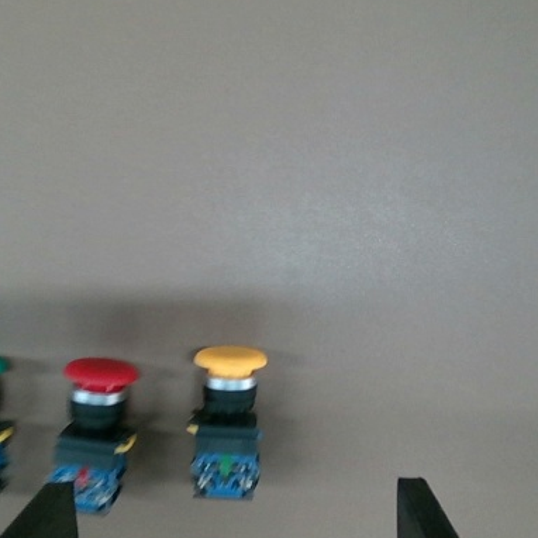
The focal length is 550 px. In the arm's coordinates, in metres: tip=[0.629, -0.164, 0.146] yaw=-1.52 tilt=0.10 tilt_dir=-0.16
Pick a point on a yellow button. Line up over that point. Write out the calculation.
Yellow button: pixel (227, 424)
Spot straight below the gripper: (245, 397)
Error right in the image ~ -0.010 m
Error up in the image ~ -0.015 m
Image right, in the arm's axes = (cos(yaw), sin(yaw)) = (cos(-1.52), sin(-1.52)) = (0.051, -0.999)
Image up, in the arm's axes = (-sin(yaw), cos(yaw)) = (0.999, 0.051)
Move = error right * image right + error up * image up = -0.010 * (0.051, -0.999) + (-0.015) * (0.999, 0.051) = (-0.015, 0.009) m
Goal = tip + move = (0.629, -0.164) + (-0.015, 0.009) = (0.614, -0.155) m
Length of the move = sqrt((-0.015)**2 + 0.009**2) = 0.017 m
Lined up already (within 0.02 m)? 0.017 < 0.02, so yes
